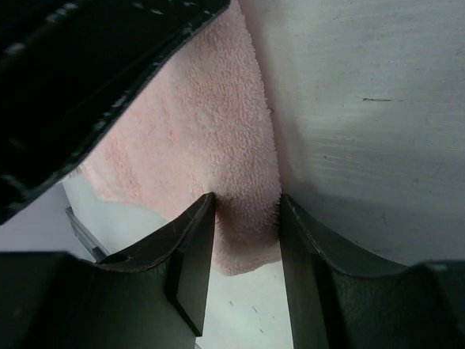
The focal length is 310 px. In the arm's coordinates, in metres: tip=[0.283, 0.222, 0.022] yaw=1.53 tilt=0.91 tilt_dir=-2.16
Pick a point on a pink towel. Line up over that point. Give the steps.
Pink towel: at (194, 135)
Where the gripper would land: (246, 201)
Error right in the image ≈ -0.025 m
Error up in the image ≈ 0.029 m
Image right, in the arm's axes = (cos(yaw), sin(yaw)) = (cos(1.53), sin(1.53)) = (0.041, 0.999)
Image up, in the arm's axes = (-sin(yaw), cos(yaw)) = (-0.999, 0.041)
Move = error right × image right + error up × image up = -0.025 × (0.041, 0.999) + 0.029 × (-0.999, 0.041) = (-0.030, -0.024) m
Target = tip + move = (0.283, 0.222) + (-0.030, -0.024) = (0.253, 0.198) m
Length of the move = √((-0.030)² + (-0.024)²) = 0.038 m
Lined up before the move (within 0.02 m)? 0.038 ≥ 0.02, so no
